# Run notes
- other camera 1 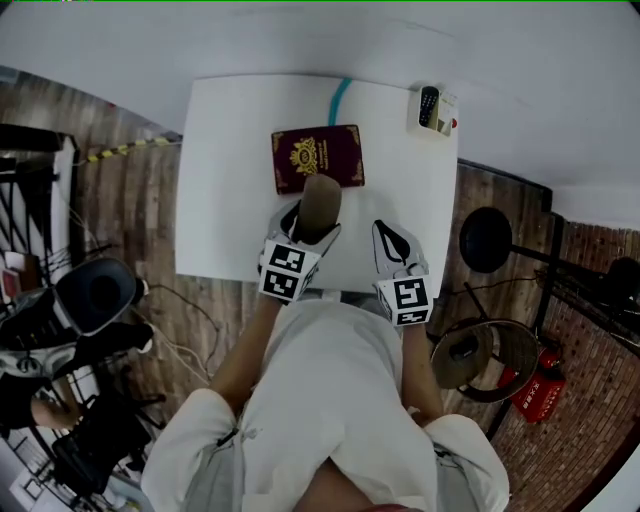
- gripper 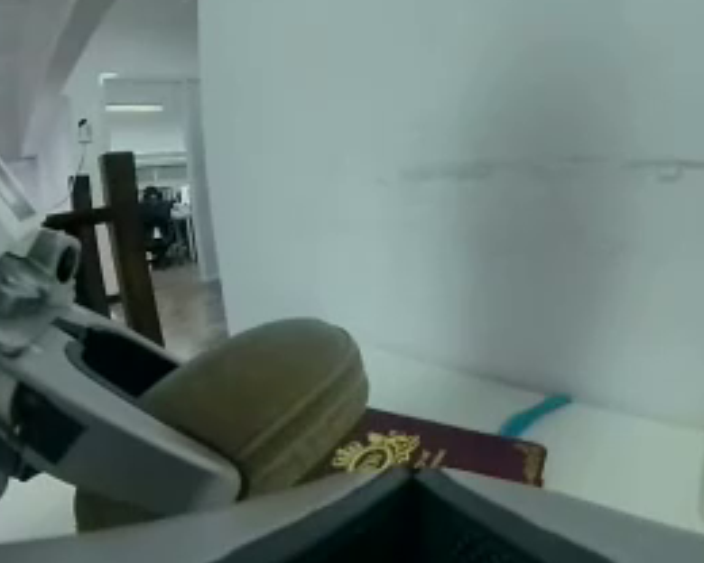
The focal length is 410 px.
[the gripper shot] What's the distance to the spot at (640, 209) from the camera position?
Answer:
About 34.6 centimeters.
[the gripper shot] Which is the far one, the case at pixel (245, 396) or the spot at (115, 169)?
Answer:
The spot at (115, 169).
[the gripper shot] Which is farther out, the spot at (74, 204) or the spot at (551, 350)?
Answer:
The spot at (74, 204).
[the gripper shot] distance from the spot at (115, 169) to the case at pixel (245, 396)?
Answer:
About 203.7 centimeters.
